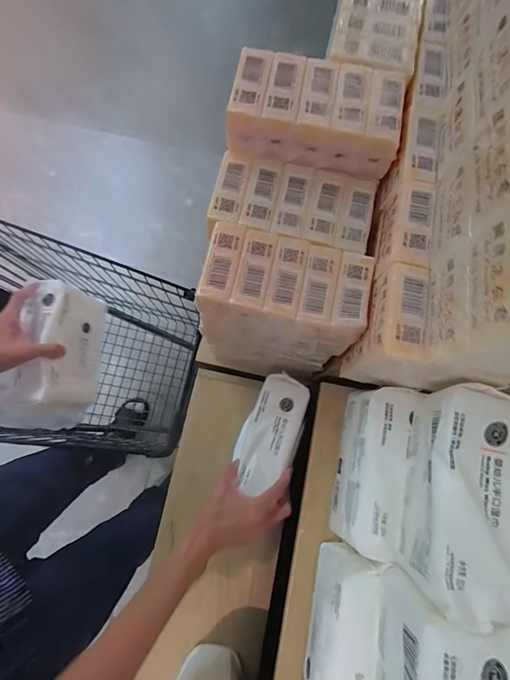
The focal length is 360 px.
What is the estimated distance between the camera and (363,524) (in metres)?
0.377

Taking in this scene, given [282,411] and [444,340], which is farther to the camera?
[282,411]

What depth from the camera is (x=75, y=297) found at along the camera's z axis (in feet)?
1.720

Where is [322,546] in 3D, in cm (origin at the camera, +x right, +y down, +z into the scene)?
(8.7, 26.7, 46.0)

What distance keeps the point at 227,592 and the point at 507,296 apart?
1.911ft

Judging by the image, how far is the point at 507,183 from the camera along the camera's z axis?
23.5 centimetres

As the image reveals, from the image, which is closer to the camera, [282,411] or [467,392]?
[467,392]

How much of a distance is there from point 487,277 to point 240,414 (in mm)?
471

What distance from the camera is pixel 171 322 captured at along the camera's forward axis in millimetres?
940

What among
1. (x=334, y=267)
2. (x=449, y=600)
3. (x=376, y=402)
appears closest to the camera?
(x=449, y=600)

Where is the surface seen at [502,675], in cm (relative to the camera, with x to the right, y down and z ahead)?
(18.2, 24.6, 26.1)

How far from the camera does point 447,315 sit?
275mm

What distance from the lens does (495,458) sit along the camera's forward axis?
0.996 feet

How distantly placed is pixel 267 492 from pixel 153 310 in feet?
1.940

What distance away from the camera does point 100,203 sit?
59.02 inches

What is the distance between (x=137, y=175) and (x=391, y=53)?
1.423 metres

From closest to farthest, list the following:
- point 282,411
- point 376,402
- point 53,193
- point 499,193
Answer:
1. point 499,193
2. point 376,402
3. point 282,411
4. point 53,193

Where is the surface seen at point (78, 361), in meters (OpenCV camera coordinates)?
(-0.268, 0.033, 0.539)

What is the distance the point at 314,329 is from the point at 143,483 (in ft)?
3.638

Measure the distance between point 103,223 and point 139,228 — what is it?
0.149 m

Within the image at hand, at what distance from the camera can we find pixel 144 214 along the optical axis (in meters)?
1.521

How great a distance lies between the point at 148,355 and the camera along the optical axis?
0.938 metres

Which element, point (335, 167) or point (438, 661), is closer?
point (438, 661)
